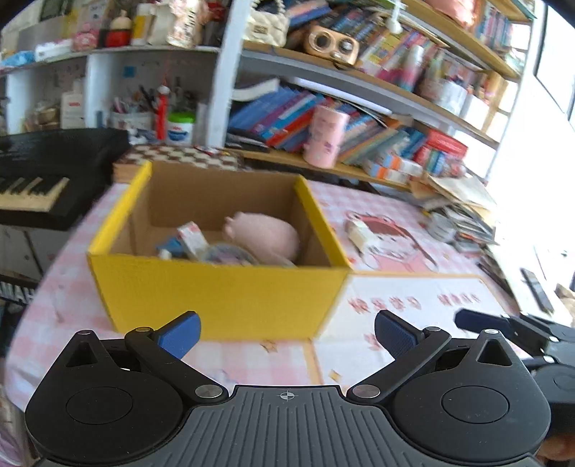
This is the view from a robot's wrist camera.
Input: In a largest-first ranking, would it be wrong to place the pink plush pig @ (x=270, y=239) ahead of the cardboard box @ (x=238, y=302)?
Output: yes
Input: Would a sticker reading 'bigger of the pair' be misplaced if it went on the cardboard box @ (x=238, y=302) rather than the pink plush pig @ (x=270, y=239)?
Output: no
